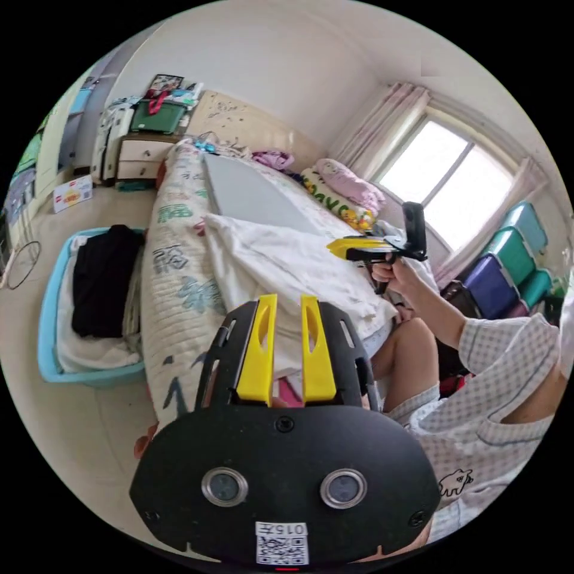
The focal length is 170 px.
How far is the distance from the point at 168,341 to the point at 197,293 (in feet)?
0.282

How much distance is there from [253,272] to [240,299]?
0.204 ft

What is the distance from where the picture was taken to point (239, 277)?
28.4 centimetres

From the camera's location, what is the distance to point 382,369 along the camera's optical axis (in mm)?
549

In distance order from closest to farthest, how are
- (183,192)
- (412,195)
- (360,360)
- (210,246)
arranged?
(360,360) → (210,246) → (183,192) → (412,195)

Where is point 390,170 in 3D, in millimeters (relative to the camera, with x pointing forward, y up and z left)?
(1670, 1636, -1371)

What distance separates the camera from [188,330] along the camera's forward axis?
195mm

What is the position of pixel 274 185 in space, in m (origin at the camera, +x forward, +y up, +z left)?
(0.974, 0.696, 0.093)

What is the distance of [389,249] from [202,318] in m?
0.317

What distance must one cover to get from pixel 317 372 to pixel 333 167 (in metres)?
1.995

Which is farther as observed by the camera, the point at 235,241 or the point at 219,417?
the point at 235,241

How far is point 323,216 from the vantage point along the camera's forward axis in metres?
1.063

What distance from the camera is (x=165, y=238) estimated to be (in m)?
0.283

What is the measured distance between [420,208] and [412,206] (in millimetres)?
16

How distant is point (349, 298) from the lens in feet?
1.441

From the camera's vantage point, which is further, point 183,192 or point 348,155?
point 348,155

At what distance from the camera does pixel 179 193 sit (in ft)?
1.404

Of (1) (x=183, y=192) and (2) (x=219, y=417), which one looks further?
(1) (x=183, y=192)

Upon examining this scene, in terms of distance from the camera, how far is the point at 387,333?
0.493m

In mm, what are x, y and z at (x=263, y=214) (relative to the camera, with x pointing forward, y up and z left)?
(532, 262, 87)

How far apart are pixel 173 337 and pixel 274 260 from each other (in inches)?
9.50

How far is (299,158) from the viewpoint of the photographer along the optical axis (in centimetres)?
191.6

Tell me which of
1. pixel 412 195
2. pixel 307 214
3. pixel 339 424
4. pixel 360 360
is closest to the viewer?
pixel 339 424
